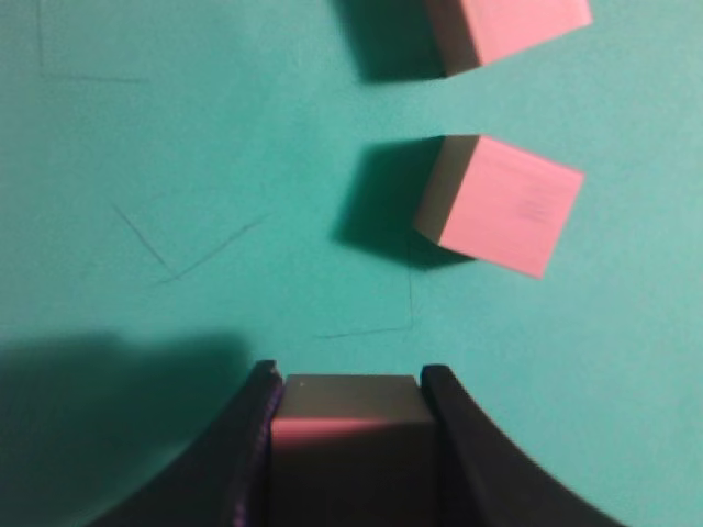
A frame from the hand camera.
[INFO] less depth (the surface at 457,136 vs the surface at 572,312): the surface at 457,136
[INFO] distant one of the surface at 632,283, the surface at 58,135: the surface at 632,283
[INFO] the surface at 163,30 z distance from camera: 14.9 centimetres
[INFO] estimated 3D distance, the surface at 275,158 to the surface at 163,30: 4.6 centimetres
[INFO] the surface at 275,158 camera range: 15.9 centimetres
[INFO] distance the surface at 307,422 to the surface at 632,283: 13.2 centimetres
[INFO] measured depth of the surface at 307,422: 9.8 centimetres
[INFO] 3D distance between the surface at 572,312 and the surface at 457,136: 7.4 centimetres
